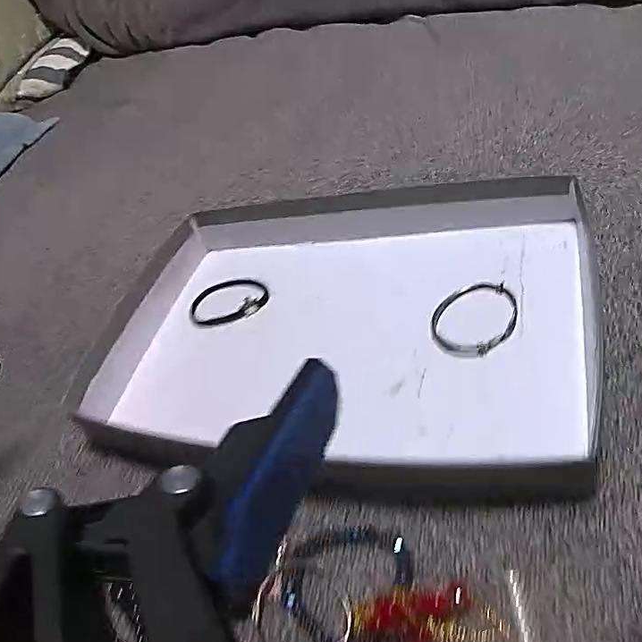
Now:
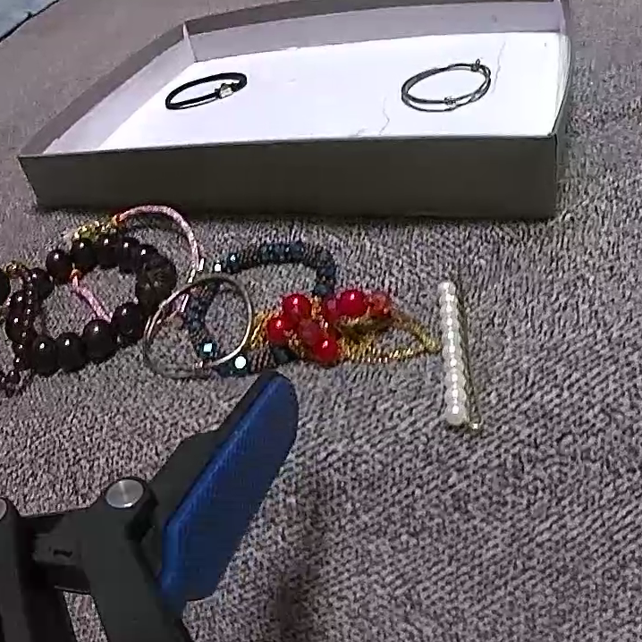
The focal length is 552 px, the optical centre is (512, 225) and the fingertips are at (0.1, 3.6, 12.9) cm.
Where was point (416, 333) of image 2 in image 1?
[491, 618]
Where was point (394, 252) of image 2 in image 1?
[459, 537]
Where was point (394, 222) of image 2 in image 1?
[453, 506]
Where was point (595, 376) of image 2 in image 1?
out of view
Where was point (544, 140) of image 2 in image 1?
[584, 462]
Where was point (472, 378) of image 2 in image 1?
out of view
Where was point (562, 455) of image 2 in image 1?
out of view
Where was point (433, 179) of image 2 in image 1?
[486, 483]
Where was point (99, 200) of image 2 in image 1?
[160, 459]
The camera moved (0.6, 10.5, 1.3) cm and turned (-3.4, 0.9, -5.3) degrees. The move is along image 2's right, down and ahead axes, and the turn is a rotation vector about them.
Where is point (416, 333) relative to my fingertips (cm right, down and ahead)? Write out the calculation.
In image 1: (491, 618)
Lens distortion: too large to triangulate
Estimated depth ≈ 16.7 cm
Right of the camera = (x - centre x) × depth / focal length = (416 - 512) × 16.7 / 552 = -2.9 cm
Down from the camera = (y - centre y) × depth / focal length = (333 - 225) × 16.7 / 552 = 3.3 cm
From the fingertips = (right, down, depth) - fingertips = (-2.9, 3.3, 16.7) - (0.1, 3.6, 12.9) = (-3.0, -0.3, 3.8) cm
Between the fingers? no
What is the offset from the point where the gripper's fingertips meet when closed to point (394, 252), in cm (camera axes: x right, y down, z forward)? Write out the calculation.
In image 1: (459, 537)
Lens distortion: too large to triangulate
Estimated depth ≈ 19.5 cm
Right of the camera = (x - centre x) × depth / focal length = (394 - 512) × 19.5 / 552 = -4.2 cm
Down from the camera = (y - centre y) × depth / focal length = (252 - 225) × 19.5 / 552 = 1.0 cm
From the fingertips = (right, down, depth) - fingertips = (-4.2, 1.0, 19.5) - (0.1, 3.6, 12.9) = (-4.3, -2.6, 6.6) cm
Between the fingers? no
